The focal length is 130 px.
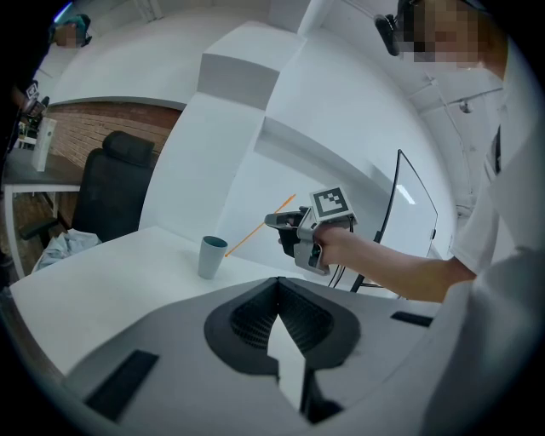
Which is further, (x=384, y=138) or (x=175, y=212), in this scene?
(x=384, y=138)

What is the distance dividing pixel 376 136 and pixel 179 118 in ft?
4.215

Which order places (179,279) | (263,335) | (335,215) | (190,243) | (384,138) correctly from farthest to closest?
(384,138) → (190,243) → (179,279) → (335,215) → (263,335)

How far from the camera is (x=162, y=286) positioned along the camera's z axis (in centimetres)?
23.6

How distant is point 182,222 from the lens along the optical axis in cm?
52.5

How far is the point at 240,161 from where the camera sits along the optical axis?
547 millimetres

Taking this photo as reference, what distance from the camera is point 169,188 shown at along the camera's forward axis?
500 mm

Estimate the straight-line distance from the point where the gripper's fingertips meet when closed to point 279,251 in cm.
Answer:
74.9

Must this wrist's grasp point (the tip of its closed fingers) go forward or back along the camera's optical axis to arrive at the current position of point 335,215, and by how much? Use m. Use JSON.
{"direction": "forward", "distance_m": 0.090}

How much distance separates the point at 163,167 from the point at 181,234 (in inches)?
13.43

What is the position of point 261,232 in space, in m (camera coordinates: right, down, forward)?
(-0.077, 0.104, 0.801)

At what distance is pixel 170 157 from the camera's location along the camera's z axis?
1.591 feet

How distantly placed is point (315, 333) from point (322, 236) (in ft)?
0.568

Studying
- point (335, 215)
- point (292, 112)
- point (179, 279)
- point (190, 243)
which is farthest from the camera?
point (292, 112)

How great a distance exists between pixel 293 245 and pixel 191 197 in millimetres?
510

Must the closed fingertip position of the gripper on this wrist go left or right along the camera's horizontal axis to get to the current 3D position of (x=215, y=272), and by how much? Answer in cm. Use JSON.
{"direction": "left", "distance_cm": 19.4}

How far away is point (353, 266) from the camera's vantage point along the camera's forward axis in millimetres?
188

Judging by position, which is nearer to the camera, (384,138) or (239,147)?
(239,147)

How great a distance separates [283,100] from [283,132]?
183mm

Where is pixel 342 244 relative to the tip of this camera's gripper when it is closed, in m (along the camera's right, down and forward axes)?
(0.108, -0.005, 0.090)

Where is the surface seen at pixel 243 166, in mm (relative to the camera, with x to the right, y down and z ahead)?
(-162, -263, 638)

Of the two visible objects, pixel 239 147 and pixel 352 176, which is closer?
pixel 239 147

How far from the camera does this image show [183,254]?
0.413 meters

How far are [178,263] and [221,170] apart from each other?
41.4 cm

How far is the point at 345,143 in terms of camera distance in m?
0.668

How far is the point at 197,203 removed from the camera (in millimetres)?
532

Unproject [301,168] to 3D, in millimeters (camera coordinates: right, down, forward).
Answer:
(175, -316, 797)
